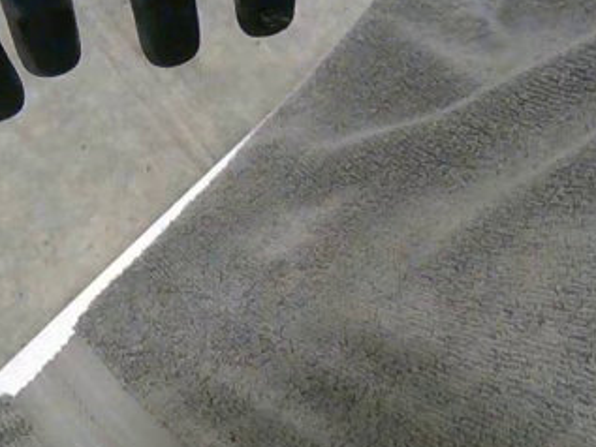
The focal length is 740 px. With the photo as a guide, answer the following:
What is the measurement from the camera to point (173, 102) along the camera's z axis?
0.666 meters

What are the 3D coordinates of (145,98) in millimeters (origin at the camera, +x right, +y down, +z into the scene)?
(-132, -107, 654)

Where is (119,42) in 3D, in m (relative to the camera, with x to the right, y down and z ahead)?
(-0.151, -0.152, 0.643)

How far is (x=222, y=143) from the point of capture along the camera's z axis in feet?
2.262

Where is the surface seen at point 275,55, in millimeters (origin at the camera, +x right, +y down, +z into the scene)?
(-21, -156, 715)

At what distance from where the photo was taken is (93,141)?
0.632m

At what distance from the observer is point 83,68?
0.627m

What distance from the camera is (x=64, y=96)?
62.1cm

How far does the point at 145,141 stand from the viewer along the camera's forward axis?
654 mm

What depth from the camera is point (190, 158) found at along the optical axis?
0.674 meters

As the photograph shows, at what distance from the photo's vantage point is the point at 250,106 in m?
0.703

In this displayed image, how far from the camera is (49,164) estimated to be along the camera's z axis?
0.614m
